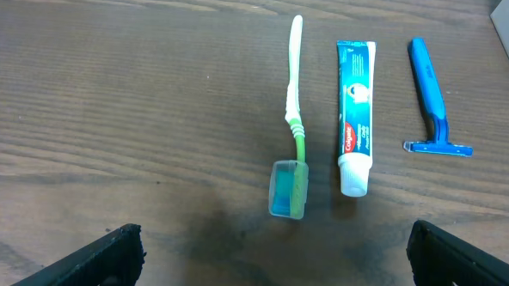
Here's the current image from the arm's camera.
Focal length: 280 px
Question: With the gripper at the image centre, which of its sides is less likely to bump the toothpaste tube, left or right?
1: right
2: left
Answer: 2

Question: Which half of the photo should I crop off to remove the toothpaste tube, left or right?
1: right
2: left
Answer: 1

